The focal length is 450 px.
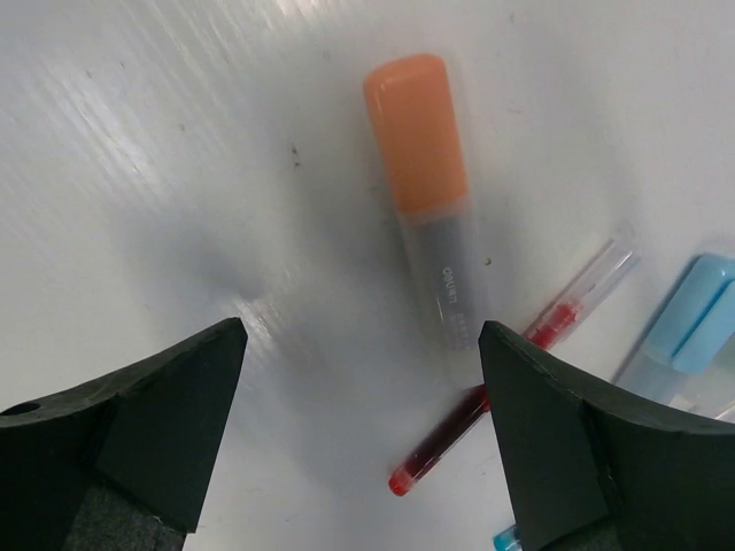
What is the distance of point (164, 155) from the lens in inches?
5.31

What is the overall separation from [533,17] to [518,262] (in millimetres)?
78

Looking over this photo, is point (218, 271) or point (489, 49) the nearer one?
point (489, 49)

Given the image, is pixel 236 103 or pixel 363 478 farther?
pixel 363 478

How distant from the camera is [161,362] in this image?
10.2 centimetres

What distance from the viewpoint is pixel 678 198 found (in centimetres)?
15.9

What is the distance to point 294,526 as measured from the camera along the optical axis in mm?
210

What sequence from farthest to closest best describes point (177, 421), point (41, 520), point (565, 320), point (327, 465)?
point (327, 465)
point (565, 320)
point (177, 421)
point (41, 520)

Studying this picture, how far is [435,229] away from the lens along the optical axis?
0.480 ft

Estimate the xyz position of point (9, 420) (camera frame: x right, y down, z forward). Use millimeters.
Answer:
(-54, 22, 65)

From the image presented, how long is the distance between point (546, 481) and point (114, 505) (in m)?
0.08

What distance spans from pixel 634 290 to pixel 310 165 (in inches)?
5.18

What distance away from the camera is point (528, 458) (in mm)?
100

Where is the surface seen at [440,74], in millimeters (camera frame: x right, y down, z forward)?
(17, -55, 124)

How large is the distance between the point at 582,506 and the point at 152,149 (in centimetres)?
14.0

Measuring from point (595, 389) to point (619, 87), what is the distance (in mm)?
103

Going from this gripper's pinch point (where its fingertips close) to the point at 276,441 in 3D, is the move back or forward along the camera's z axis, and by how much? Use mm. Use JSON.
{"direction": "forward", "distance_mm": 38}

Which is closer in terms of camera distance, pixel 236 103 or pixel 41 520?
pixel 41 520

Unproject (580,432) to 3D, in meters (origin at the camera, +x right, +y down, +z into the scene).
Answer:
(0.034, 0.027, 0.074)

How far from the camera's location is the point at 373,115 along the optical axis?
0.13m

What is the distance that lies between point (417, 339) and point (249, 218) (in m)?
0.08

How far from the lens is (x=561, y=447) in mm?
82

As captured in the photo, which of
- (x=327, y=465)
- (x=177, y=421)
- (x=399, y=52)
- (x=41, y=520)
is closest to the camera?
(x=41, y=520)

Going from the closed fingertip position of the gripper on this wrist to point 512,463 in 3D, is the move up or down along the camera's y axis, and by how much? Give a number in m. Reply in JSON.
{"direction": "down", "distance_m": 0.029}

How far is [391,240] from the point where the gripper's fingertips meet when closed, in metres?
0.03

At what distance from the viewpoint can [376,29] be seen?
12.7 cm

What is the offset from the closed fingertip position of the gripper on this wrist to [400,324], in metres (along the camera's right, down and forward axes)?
(0.014, 0.000, 0.020)
